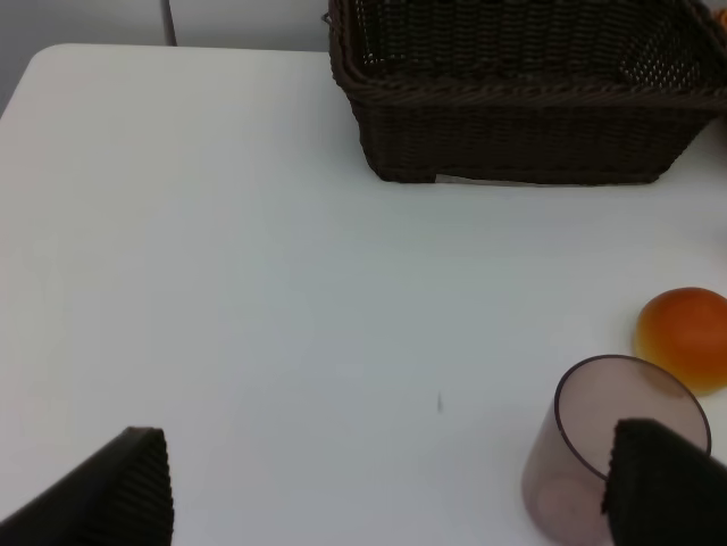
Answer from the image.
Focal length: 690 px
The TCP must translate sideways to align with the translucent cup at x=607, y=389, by 4.5 inches right.
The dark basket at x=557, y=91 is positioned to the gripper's right.
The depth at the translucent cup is 13.3 inches.
